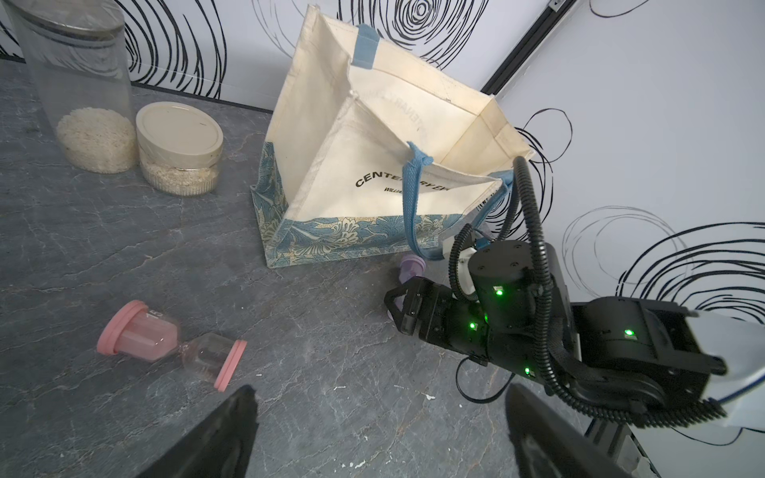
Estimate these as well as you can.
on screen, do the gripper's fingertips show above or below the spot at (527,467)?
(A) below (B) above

(B)

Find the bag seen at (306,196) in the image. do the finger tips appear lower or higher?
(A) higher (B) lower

(B)

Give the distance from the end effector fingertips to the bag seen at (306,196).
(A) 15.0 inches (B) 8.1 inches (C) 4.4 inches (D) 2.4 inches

(B)

